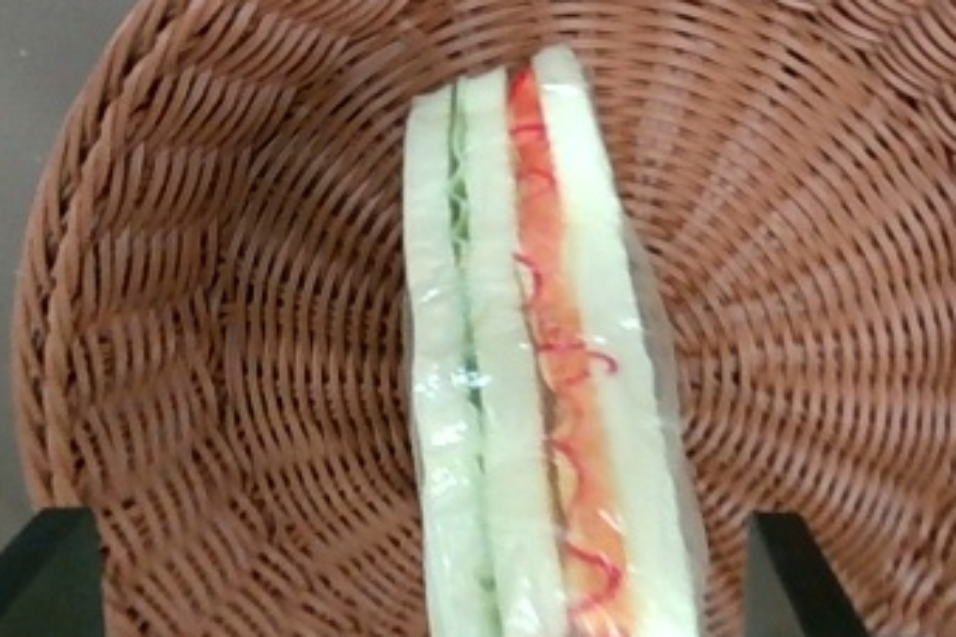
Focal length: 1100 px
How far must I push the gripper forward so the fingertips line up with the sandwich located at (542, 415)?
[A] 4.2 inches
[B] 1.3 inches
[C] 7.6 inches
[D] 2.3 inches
[D] 2.3 inches
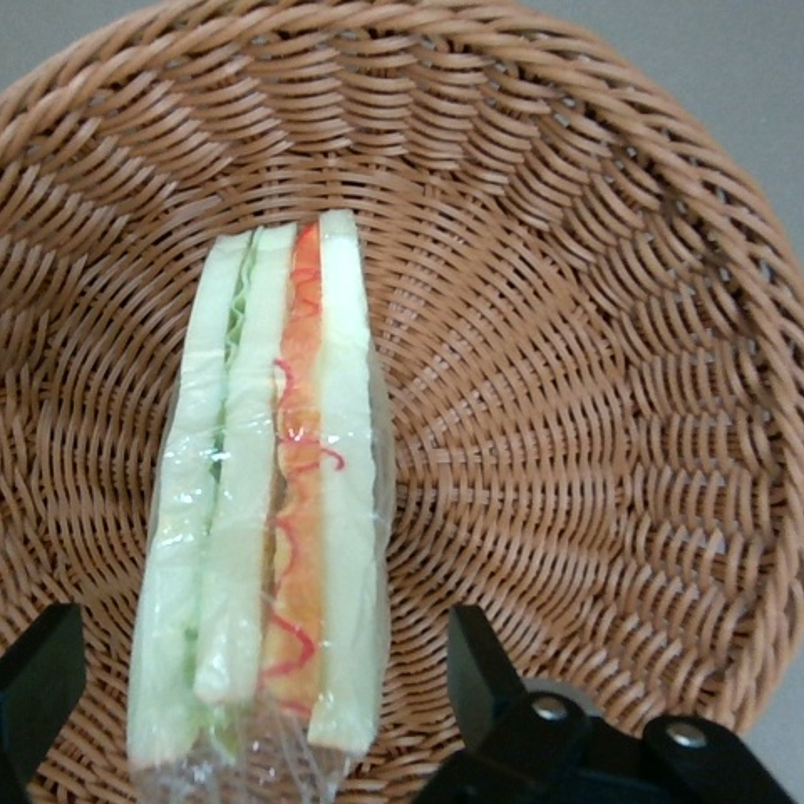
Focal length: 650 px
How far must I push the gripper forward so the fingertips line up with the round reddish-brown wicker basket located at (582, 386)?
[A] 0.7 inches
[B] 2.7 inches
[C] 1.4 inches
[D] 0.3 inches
[B] 2.7 inches
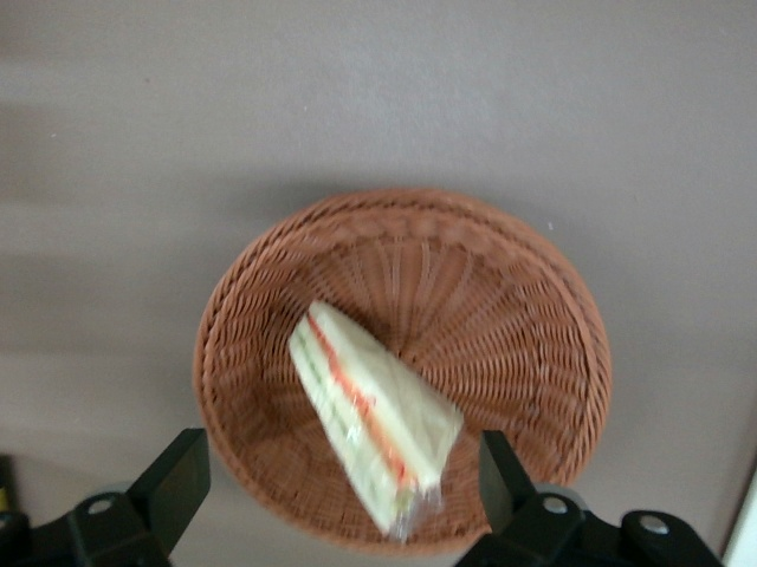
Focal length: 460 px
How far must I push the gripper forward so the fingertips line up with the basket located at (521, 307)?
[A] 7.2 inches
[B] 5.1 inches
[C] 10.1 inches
[A] 7.2 inches
